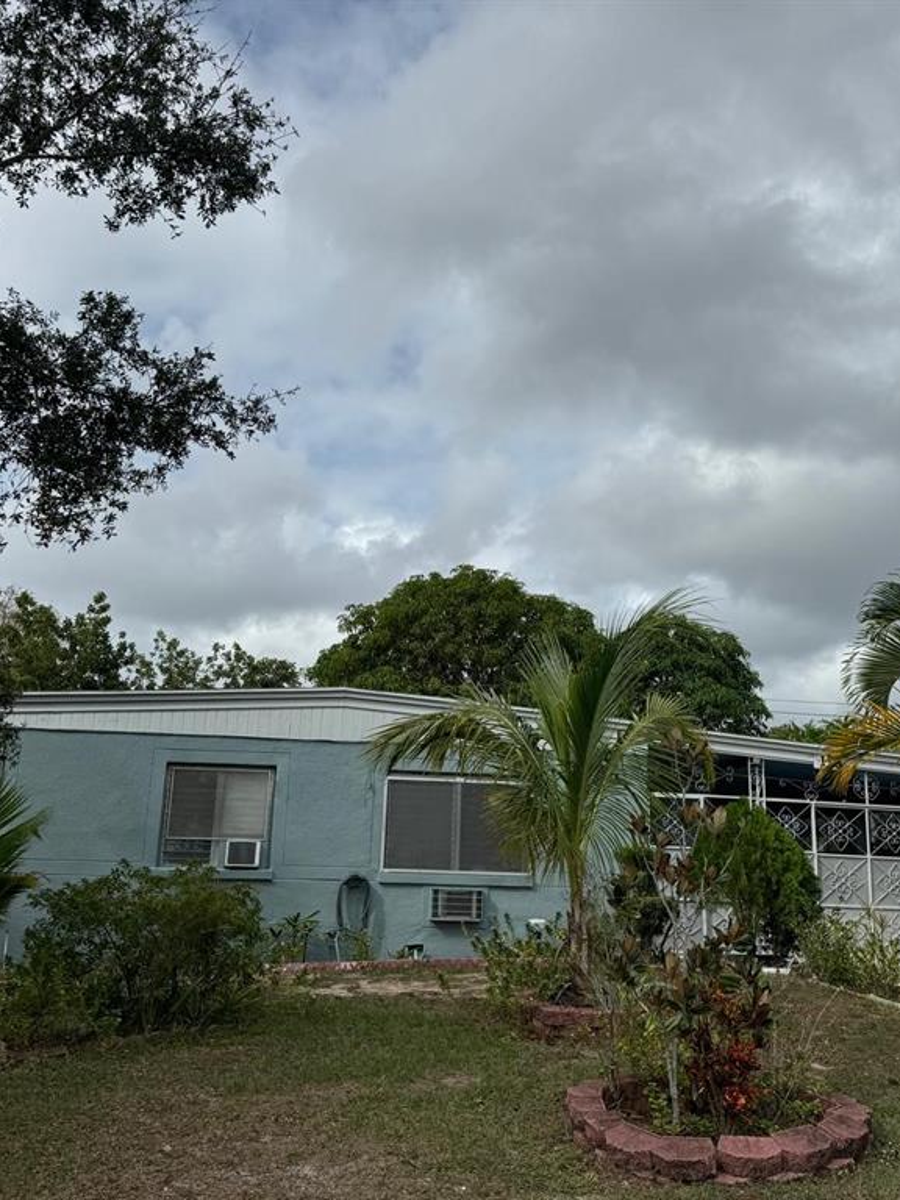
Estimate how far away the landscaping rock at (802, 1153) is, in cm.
477.3
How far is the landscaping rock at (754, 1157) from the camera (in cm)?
468.4
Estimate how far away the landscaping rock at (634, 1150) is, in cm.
481.2
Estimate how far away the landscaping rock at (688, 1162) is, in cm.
467.6
